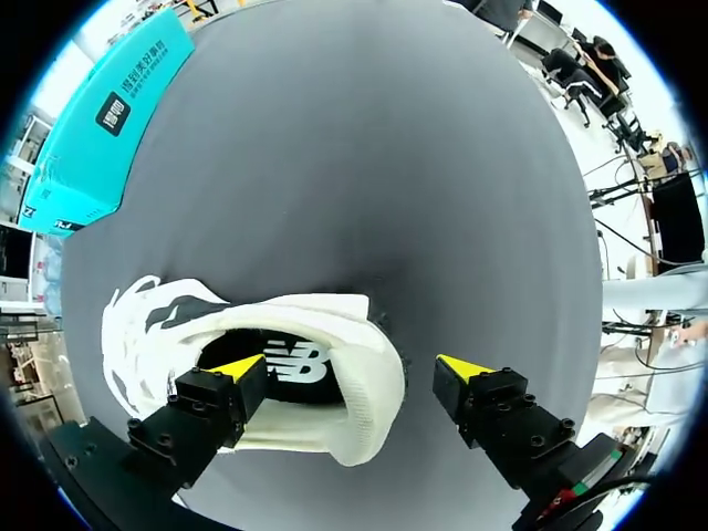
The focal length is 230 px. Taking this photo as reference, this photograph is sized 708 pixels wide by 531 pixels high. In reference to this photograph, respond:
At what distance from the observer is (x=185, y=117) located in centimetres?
20.1

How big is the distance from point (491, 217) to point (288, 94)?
0.257 m

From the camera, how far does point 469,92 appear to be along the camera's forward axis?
0.210 metres

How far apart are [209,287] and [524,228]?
12.44 inches

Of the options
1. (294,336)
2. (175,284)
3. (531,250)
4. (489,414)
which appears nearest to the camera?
(489,414)

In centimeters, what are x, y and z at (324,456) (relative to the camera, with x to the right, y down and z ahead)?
(-2.6, 17.7, 17.1)

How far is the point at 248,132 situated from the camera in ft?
0.650

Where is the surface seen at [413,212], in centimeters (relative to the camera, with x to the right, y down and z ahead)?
(5.3, -5.0, 19.2)

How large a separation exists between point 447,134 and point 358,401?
24.9 centimetres

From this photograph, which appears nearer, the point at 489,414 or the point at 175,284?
the point at 489,414

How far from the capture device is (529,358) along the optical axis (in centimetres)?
18.2

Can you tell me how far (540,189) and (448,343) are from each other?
21.4 centimetres

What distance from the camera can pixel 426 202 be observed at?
193 millimetres

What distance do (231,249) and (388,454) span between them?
241 mm

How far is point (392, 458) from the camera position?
172 mm

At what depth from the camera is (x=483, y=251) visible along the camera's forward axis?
19.0 cm

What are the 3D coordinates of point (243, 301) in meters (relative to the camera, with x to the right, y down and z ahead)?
(-0.092, 0.026, 0.183)

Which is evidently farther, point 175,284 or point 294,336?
point 175,284

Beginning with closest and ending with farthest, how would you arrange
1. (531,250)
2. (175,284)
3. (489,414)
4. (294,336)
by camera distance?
(489,414), (294,336), (175,284), (531,250)

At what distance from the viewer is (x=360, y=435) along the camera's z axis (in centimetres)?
7.4

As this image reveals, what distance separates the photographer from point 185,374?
64 millimetres

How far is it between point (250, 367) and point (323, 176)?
0.541 ft

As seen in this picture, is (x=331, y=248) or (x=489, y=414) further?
(x=331, y=248)
